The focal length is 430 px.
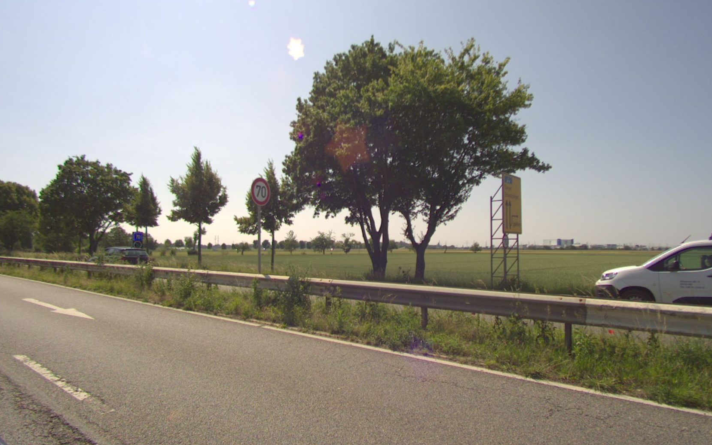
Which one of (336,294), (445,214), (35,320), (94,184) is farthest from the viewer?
(94,184)

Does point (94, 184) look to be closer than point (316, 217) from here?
No

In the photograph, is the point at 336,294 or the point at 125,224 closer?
the point at 336,294

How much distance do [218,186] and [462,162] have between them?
2472 centimetres

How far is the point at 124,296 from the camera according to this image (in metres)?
11.5

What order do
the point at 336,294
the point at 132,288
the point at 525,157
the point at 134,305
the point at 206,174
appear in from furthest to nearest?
the point at 206,174 → the point at 525,157 → the point at 132,288 → the point at 134,305 → the point at 336,294

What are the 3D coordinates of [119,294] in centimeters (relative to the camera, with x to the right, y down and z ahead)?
(-664, 196, 1170)

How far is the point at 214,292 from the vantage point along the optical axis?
10.0m

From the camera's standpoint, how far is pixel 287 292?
8.27 m

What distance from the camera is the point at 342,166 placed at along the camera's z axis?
23.5 metres

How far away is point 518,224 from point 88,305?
49.7ft

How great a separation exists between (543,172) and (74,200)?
52875 millimetres

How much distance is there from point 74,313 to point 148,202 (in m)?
39.5

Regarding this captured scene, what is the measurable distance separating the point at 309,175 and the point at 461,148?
877 centimetres

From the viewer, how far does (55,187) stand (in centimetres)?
4629

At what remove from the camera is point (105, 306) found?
9978mm

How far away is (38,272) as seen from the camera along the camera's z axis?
17.6 m

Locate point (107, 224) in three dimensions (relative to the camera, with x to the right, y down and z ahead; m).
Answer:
(-29.23, 0.19, 49.04)

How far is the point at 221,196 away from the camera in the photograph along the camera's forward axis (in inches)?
1533

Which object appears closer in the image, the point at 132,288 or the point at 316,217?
the point at 132,288

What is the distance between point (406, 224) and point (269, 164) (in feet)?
49.4

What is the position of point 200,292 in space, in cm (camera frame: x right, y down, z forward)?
(-355, 155, 954)

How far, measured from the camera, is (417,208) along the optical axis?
72.0ft
